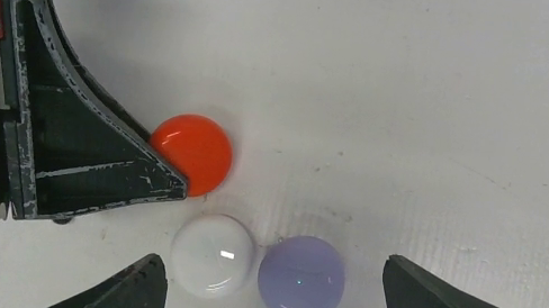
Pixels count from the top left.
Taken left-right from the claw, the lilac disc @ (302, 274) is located 1.4 cm to the right.
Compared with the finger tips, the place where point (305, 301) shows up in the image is lower.
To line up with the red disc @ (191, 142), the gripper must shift left.
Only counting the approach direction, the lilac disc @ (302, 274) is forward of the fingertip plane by 4.5 cm.
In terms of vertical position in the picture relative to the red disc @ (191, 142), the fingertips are further down.
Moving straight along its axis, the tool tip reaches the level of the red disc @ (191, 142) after 10.2 cm.
